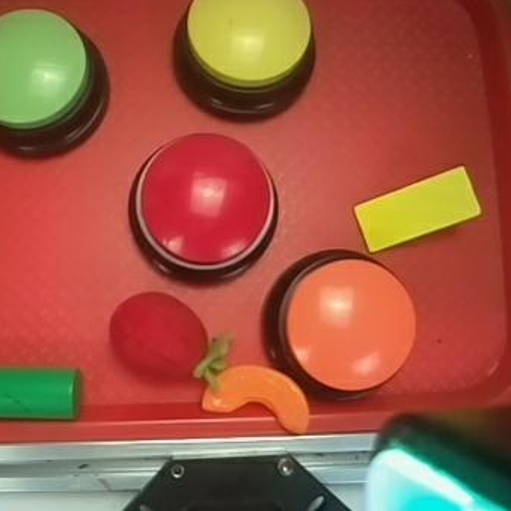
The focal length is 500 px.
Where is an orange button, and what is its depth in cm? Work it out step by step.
Position in the image: (348, 323)
Opposite edges: (350, 260), (350, 391)
Size in pixels = 391 - 260 = 131 px
Actual size ≈ 7.0 cm
Distance = focal length * actual size / size in pixels = 500 * 7.0 / 131 = 26.7 cm
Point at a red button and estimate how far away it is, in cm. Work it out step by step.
Position in the image: (204, 202)
Opposite edges: (131, 204), (275, 204)
Size in pixels = 275 - 131 = 144 px
Actual size ≈ 7.8 cm
Distance = focal length * actual size / size in pixels = 500 * 7.8 / 144 = 27.1 cm
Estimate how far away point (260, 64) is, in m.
0.27
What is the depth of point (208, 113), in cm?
30.0
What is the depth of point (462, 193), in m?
0.29
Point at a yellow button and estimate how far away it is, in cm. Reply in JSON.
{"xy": [249, 29], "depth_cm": 26.8}
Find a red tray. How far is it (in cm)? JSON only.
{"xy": [32, 323], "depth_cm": 29.1}
